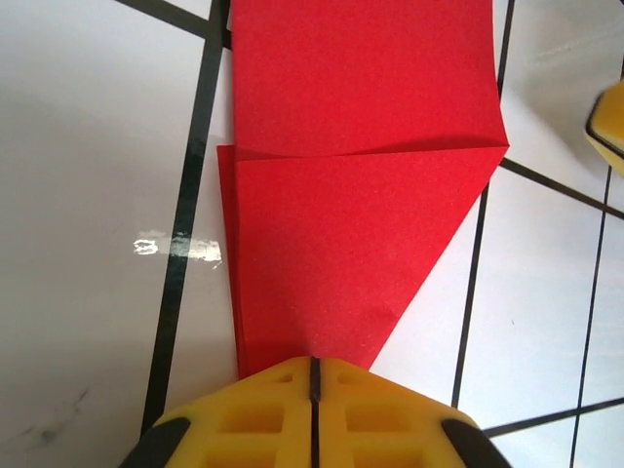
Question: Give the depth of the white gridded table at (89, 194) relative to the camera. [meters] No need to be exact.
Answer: ~0.07 meters

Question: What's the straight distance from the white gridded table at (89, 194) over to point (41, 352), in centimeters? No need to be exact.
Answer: ~3 centimeters

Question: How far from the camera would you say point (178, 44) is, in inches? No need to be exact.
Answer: ~3 inches

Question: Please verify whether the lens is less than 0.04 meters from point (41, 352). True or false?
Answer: false

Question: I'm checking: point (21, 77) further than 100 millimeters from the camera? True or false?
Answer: false

